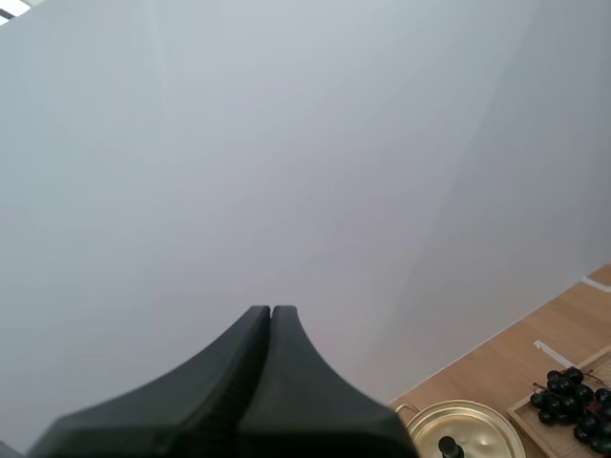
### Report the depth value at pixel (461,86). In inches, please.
20.3 inches

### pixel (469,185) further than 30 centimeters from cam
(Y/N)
Y

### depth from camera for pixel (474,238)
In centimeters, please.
61.0 centimeters

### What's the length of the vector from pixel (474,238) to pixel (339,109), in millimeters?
316 millimeters

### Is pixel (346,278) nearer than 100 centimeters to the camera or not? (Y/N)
Y

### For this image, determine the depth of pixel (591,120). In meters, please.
0.595 meters

